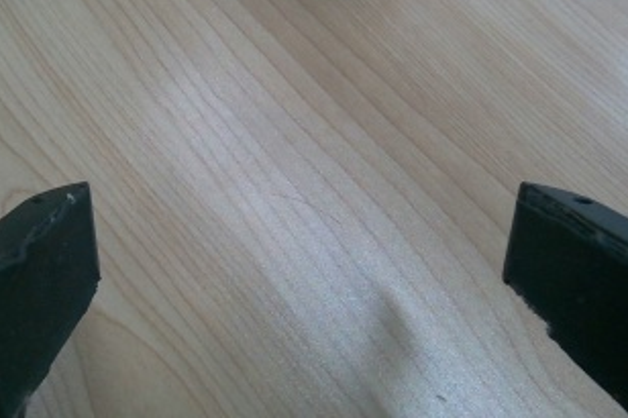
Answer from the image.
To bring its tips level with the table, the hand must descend 31 mm.
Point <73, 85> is 0 mm above the table.
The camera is 134 mm above the table.
